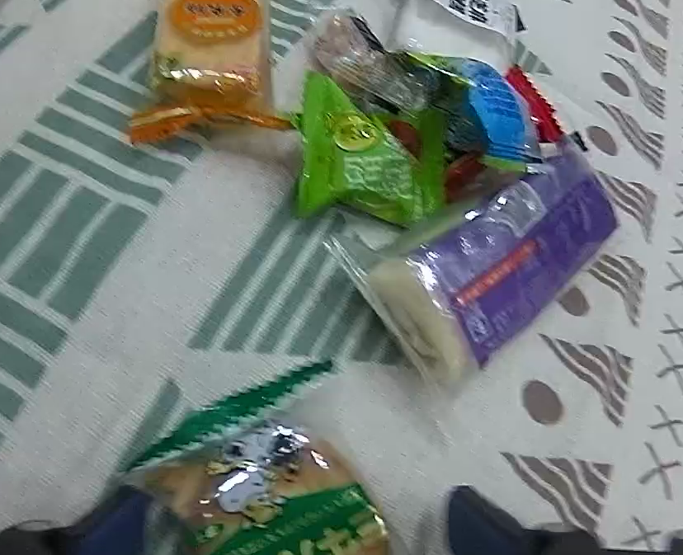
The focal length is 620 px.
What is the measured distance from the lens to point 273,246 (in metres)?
0.178

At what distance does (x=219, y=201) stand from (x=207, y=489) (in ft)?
0.280

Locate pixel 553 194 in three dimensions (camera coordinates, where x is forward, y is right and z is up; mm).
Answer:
(188, 68, 28)

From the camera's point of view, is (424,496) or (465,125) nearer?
(424,496)

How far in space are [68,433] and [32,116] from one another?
10.2 cm

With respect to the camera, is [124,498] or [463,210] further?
[463,210]

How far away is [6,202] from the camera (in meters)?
0.159

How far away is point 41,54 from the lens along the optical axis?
0.184 metres

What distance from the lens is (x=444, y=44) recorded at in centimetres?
22.4

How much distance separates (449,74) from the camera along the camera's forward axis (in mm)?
176

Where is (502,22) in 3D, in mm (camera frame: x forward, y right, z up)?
(238, 69, 109)

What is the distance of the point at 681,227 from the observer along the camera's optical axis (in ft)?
0.838

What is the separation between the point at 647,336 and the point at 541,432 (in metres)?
0.072

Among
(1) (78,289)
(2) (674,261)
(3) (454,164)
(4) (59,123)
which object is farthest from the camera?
(2) (674,261)

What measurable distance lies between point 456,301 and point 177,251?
0.254 ft

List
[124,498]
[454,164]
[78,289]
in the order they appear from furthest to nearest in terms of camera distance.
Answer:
[454,164] → [78,289] → [124,498]

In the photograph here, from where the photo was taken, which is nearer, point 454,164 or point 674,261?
point 454,164

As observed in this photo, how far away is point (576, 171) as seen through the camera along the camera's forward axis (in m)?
0.199

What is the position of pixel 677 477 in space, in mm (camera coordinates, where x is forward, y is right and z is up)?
(194, 126, -70)

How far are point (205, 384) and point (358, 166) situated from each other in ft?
0.242

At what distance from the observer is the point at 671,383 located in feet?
0.698

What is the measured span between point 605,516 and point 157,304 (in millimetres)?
156

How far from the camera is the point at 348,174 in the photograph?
6.81 inches
